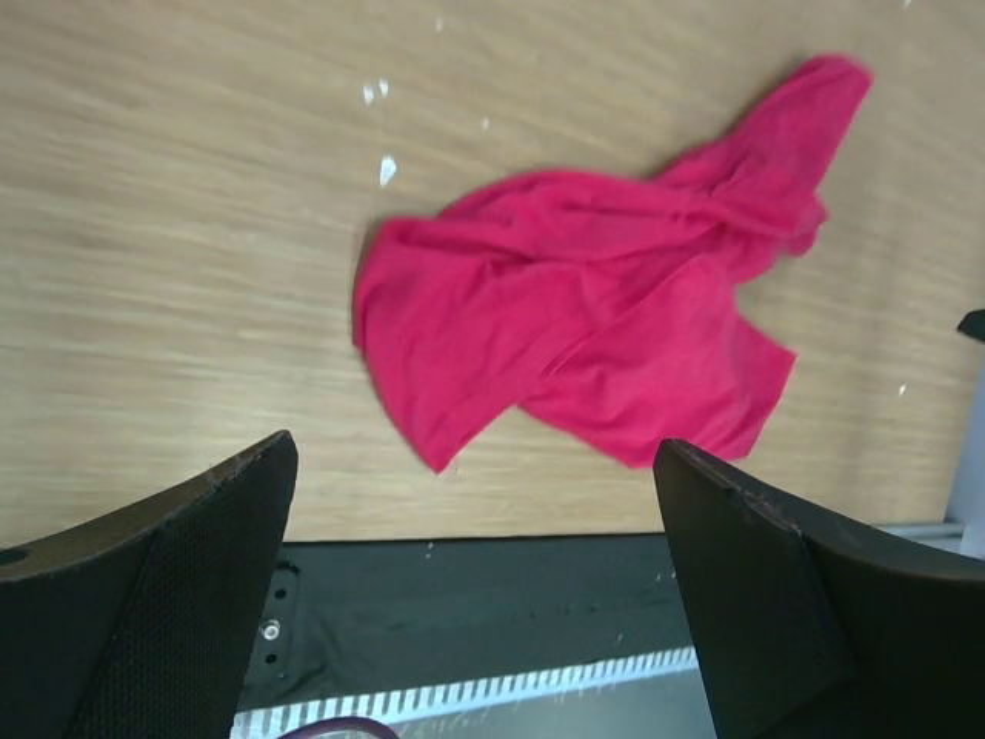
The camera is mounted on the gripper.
Question: Is the cloth at column 565, row 296 less than 0.1 meters from the gripper's fingertips?
Answer: no

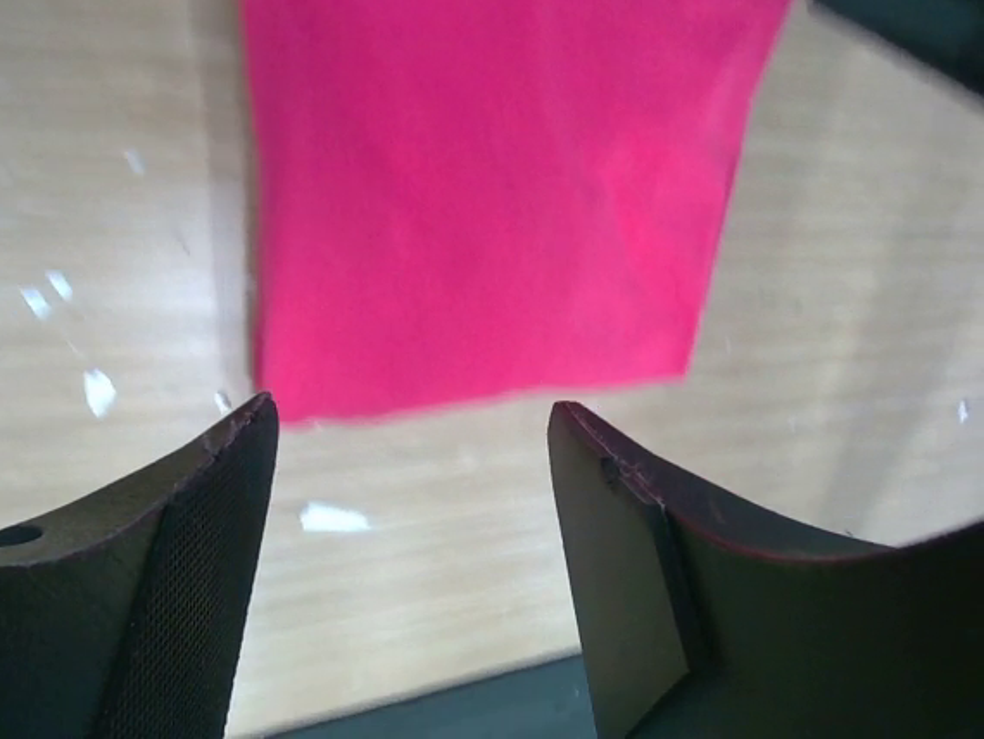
Question: Is the pink cloth at column 503, row 99 less than 0.3 meters from the gripper's fingertips?
Answer: yes

